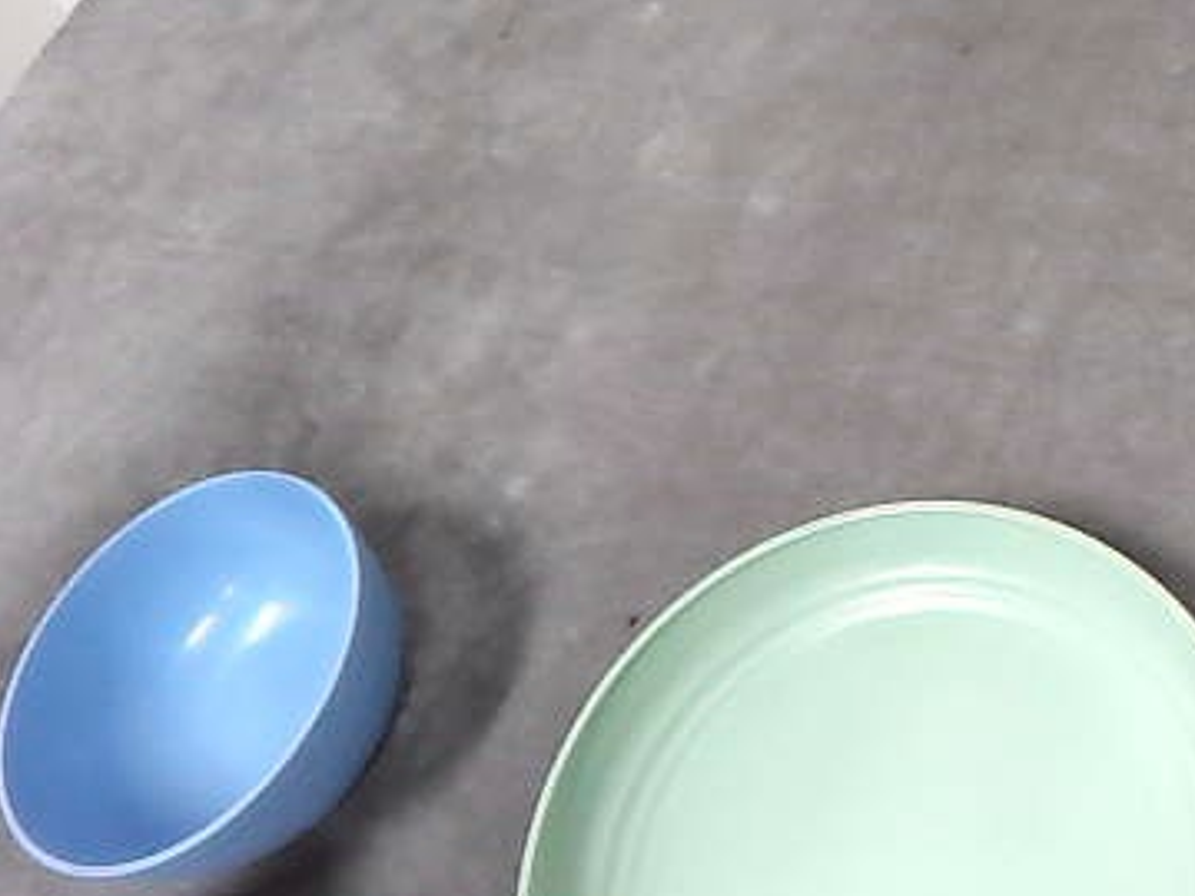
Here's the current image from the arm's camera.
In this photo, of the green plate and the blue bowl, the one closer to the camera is the green plate.
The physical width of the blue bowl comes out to 12.9 cm.
